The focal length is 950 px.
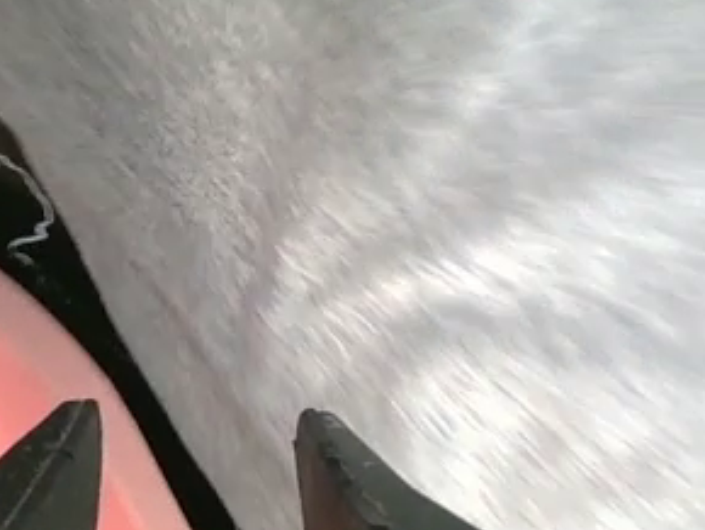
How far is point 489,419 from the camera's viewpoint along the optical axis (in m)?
0.209

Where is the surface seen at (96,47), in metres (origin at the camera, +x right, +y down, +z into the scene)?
(-0.052, -0.045, 0.190)

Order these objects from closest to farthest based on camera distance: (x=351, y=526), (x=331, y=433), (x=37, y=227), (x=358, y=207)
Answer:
(x=351, y=526), (x=331, y=433), (x=358, y=207), (x=37, y=227)

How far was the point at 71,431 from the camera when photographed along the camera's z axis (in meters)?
0.123

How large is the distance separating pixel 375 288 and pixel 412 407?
0.030 metres

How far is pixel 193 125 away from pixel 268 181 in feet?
0.063

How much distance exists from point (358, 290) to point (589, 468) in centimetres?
6.2

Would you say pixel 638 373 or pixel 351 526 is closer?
pixel 351 526

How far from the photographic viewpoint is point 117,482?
21.0cm

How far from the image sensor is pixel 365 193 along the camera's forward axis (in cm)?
19.1

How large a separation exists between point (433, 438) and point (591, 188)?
0.068 m

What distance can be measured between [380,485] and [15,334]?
118 mm

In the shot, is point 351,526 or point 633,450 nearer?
point 351,526

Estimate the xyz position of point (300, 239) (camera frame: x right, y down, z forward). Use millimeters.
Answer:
(-11, -5, 200)

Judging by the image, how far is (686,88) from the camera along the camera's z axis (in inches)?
6.59

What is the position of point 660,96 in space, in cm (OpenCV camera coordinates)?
(5.1, -2.8, 16.9)

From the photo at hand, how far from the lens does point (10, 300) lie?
20.3cm

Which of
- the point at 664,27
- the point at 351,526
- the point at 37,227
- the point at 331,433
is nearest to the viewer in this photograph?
the point at 351,526

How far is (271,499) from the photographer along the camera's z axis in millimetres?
238

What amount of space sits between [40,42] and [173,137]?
34 millimetres

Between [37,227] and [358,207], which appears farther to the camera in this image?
[37,227]

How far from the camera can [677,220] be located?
17.8 cm

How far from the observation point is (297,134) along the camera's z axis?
189mm
